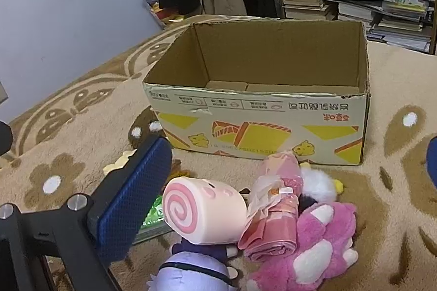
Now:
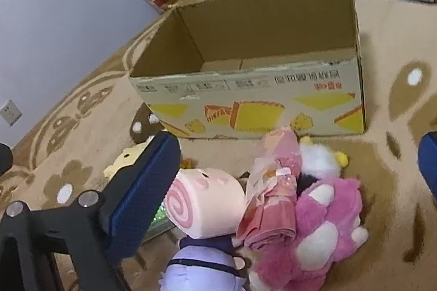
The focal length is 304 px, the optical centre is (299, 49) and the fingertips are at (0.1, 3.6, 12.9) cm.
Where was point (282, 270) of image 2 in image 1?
[279, 280]
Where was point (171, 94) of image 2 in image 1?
[183, 105]
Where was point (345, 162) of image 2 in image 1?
[341, 190]
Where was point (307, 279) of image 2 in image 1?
out of view
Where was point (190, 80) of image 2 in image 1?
[206, 94]
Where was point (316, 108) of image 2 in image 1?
[321, 137]
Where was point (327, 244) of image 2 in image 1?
[321, 260]
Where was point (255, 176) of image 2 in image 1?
[260, 192]
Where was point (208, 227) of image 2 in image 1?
[211, 234]
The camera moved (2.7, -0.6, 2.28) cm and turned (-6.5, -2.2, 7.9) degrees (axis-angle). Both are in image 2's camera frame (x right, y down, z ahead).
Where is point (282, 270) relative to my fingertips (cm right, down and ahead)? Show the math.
Match in image 1: (279, 280)
Lens distortion: too large to triangulate
Depth: about 17.4 cm
Right of the camera: about -1.2 cm
Down from the camera: about 15.7 cm
Offset = (right, down, depth) - fingertips = (-1.2, 15.7, 17.4) - (0.1, 3.6, 12.9) = (-1.3, 12.1, 4.5) cm
Is that point where the fingertips would close? no
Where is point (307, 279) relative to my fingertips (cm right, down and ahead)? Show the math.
Match in image 1: out of view, so can't triangulate
Depth: about 18.3 cm
Right of the camera: about 0.6 cm
Down from the camera: about 17.6 cm
Offset = (right, down, depth) - fingertips = (0.6, 17.6, 18.3) - (0.1, 3.6, 12.9) = (0.5, 14.0, 5.4) cm
Is that point where the fingertips would close? no
